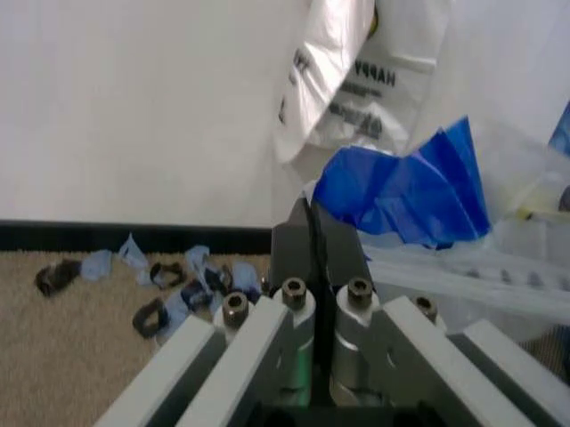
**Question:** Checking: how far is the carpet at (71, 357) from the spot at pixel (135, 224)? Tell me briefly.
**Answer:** About 18.8 cm.

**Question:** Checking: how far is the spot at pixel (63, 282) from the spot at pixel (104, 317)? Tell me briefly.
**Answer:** About 9.5 cm.

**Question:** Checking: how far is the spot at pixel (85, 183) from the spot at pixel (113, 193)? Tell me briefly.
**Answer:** About 4.4 cm.

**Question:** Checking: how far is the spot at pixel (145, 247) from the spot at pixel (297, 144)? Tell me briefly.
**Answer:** About 31.8 cm.

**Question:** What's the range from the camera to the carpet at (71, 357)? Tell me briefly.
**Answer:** Maybe 39.1 cm.

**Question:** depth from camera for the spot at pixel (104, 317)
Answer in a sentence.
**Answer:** It's roughly 43.8 cm from the lens.

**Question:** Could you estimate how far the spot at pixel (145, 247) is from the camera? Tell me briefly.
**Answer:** Looks like 52.9 cm.

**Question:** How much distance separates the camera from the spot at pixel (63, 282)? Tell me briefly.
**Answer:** Looks like 46.4 cm.

